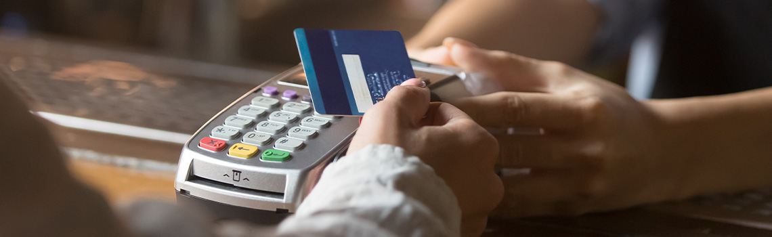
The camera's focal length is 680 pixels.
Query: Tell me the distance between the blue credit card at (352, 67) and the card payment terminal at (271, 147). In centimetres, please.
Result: About 6.9 cm.
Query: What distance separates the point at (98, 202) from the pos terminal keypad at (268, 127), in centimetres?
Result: About 14.4 cm.
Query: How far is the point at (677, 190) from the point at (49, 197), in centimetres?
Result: About 37.8 cm.
